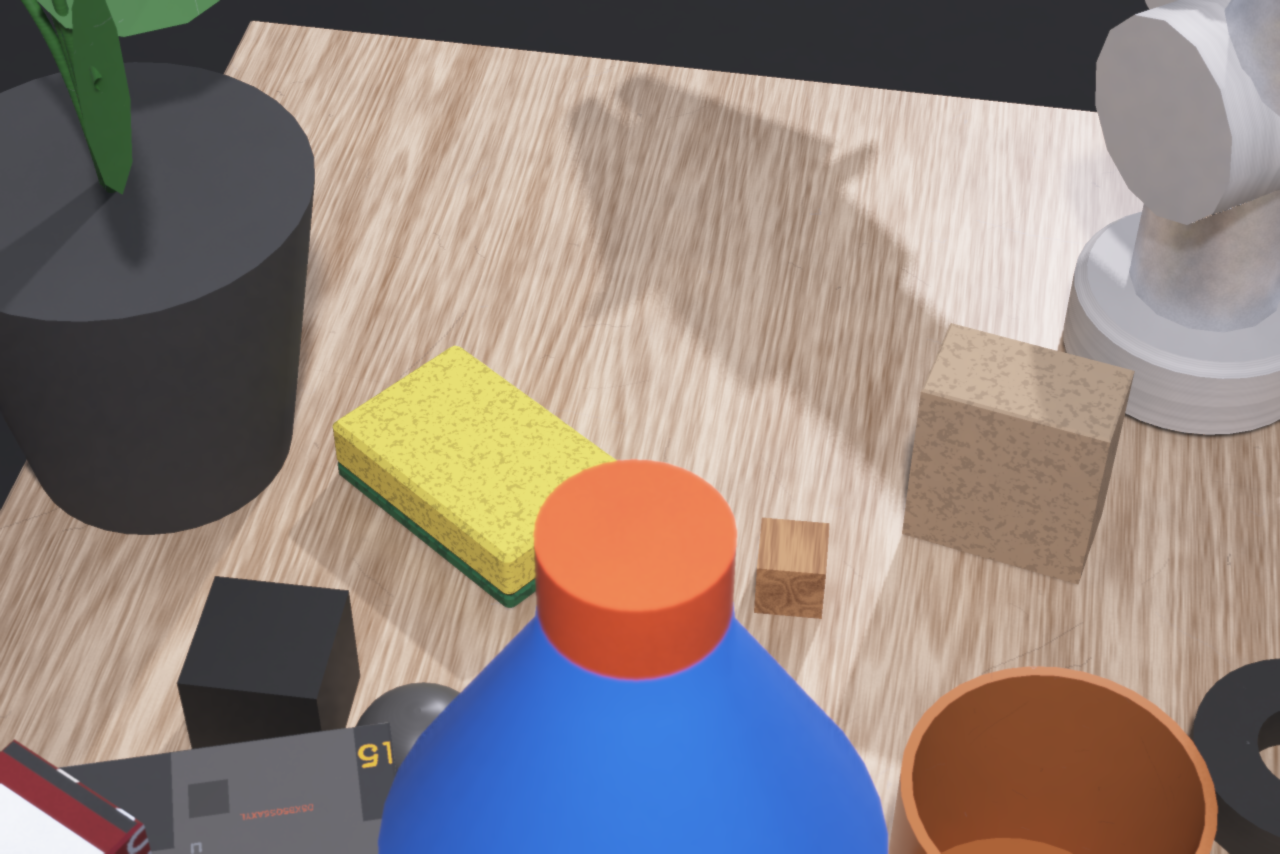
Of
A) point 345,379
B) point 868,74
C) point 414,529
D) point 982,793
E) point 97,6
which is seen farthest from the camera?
point 868,74

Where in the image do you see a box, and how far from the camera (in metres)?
(1014,451), 0.699 metres

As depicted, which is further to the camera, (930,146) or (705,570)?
(930,146)

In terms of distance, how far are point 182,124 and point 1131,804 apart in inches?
14.24

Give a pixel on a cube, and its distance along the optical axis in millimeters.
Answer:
(791, 568), 705 millimeters

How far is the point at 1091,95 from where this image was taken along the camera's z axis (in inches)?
97.10

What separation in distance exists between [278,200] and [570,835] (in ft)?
1.260

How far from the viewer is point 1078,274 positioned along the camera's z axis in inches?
31.09

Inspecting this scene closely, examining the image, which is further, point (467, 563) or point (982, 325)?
point (982, 325)

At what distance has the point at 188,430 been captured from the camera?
0.702 m

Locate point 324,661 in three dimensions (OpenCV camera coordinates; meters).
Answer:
(-0.093, 0.069, 0.653)

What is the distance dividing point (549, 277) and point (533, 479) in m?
0.131

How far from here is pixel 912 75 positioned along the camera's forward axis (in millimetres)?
2491

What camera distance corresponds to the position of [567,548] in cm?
32.5

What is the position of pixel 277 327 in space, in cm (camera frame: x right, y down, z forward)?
(-11.4, -3.1, 70.0)

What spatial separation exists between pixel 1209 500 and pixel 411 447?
0.271 metres

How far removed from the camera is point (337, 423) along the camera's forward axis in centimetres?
74.5

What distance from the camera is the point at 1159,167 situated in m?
0.721

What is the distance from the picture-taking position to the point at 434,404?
752 millimetres
